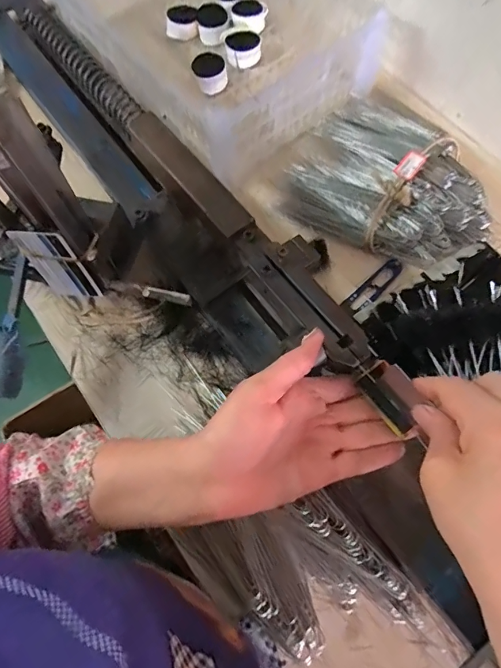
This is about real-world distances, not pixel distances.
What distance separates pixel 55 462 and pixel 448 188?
0.503m

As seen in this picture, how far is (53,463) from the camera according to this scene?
30.1 cm

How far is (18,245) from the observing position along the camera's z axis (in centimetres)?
37.3

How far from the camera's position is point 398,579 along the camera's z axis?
385 millimetres

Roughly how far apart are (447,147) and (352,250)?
177 millimetres

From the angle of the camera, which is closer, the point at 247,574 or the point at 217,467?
the point at 217,467

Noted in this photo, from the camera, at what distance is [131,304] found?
50.5 cm

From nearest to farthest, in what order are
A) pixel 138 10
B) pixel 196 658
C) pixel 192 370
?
pixel 196 658
pixel 192 370
pixel 138 10

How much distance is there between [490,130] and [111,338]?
0.544 metres

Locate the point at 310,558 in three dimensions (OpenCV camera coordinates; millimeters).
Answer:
(57, 212, 398)

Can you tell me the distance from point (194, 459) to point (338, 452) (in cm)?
9.9

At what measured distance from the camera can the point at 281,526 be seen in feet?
1.309

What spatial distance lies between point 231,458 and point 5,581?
0.130 meters

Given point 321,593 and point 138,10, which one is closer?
point 321,593

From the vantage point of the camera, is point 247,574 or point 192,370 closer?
point 247,574

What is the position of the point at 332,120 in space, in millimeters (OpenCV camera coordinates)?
(113, -294, 582)

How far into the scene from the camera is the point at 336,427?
0.296m

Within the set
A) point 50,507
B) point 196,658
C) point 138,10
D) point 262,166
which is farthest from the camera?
point 138,10

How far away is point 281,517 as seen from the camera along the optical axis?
0.400m

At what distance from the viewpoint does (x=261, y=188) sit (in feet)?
1.778

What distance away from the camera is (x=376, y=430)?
30.1cm

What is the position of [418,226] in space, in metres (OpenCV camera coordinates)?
(0.195, -0.124, 0.490)

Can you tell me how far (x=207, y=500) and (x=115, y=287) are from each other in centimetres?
25.5
